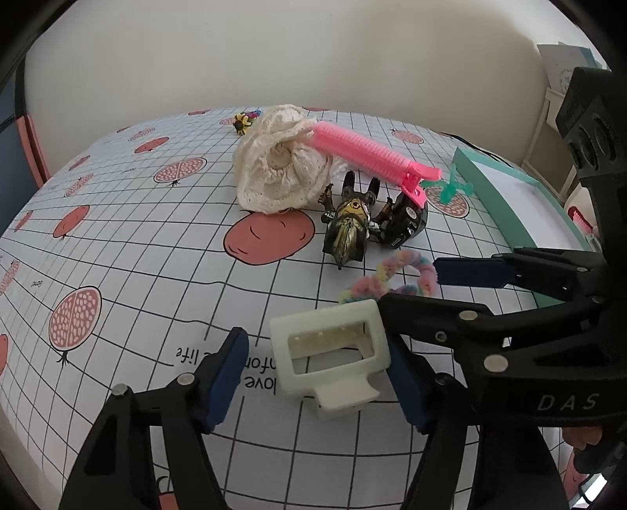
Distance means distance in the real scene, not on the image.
Q: How far is pixel (374, 472) from pixel (186, 387)? Reply in plain English.
A: My estimate is 9.4cm.
Q: How far does pixel (230, 113) lie from the point of view of this shot? Reply in plain English.
A: Around 42.5cm.
Q: How far is pixel (116, 208) to pixel (230, 113)? Reply in plain English.
A: They're about 35.3cm apart.
Q: What's the depth to pixel (186, 387)? Reply in plain English.
A: The depth is 6.8cm.
Q: Pixel (338, 362) and pixel (190, 401): which of them is farther from the lens? Reply in plain English.
A: Pixel (338, 362) is farther.
Q: What depth does the camera see pixel (255, 472) at? Reply in plain English.
A: Around 8.1cm.
